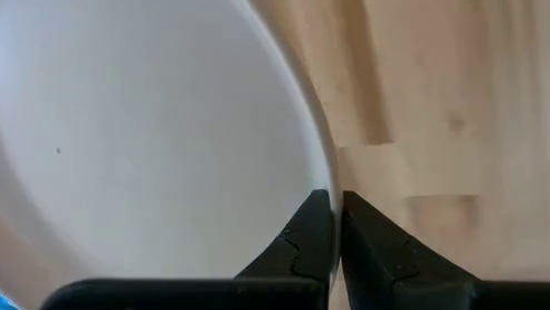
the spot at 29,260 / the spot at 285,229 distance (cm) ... 15.3
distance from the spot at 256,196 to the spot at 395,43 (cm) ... 13.0
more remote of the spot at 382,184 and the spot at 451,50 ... spot at 382,184
